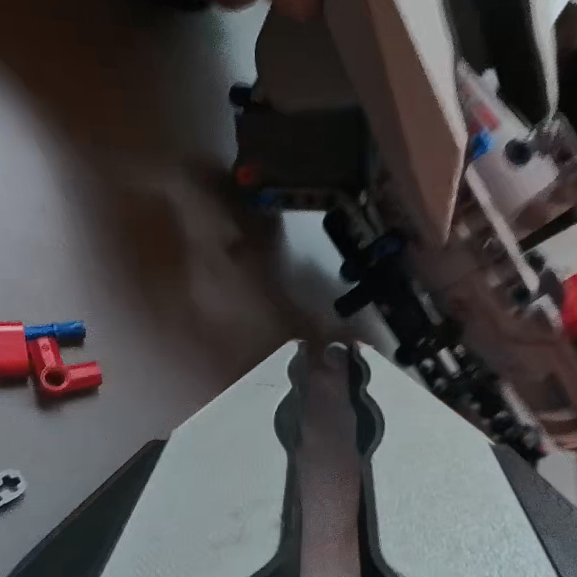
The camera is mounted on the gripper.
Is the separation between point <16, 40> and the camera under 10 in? Yes.
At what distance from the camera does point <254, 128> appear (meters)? About 0.18 m.
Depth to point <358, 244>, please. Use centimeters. About 16 cm.
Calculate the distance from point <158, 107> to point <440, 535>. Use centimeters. About 18 cm.
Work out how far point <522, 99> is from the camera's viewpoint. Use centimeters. About 16 cm.
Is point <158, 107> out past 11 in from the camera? No.
